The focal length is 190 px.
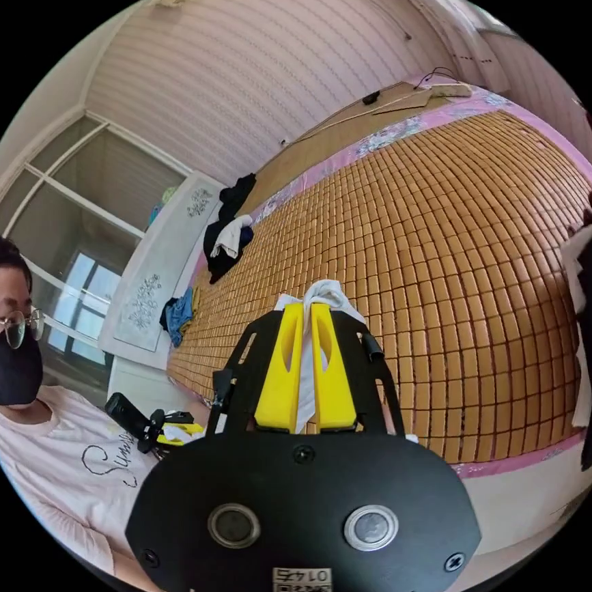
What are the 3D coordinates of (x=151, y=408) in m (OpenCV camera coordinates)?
(-1.094, 0.820, 1.043)

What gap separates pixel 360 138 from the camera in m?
0.60

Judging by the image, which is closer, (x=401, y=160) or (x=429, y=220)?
(x=429, y=220)

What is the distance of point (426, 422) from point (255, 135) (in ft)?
6.35

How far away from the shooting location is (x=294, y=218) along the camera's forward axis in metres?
0.63

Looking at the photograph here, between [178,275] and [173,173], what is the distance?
1.24m

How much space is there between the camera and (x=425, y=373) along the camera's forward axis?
0.21m

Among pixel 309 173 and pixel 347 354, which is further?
pixel 309 173

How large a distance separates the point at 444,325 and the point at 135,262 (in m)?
1.64

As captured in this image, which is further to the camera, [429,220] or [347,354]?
[429,220]

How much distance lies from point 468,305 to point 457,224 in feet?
0.50

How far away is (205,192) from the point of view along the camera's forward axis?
157.6 cm

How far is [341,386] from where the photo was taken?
0.217ft

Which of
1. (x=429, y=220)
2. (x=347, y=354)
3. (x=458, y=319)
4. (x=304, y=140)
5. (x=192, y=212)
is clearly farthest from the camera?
(x=192, y=212)

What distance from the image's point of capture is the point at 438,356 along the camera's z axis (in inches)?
8.09

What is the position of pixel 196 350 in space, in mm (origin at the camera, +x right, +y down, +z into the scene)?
(-436, 233, 756)

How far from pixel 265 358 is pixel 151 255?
1.56 metres

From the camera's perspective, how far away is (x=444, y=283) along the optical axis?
9.24 inches

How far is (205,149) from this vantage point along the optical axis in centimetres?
138.7

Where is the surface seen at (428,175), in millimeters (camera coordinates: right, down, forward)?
(296, -280, 321)

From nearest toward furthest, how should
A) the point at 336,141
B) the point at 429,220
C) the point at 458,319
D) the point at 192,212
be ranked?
the point at 458,319
the point at 429,220
the point at 336,141
the point at 192,212

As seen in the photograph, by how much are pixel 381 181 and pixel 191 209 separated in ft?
5.28

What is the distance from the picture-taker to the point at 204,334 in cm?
75.6
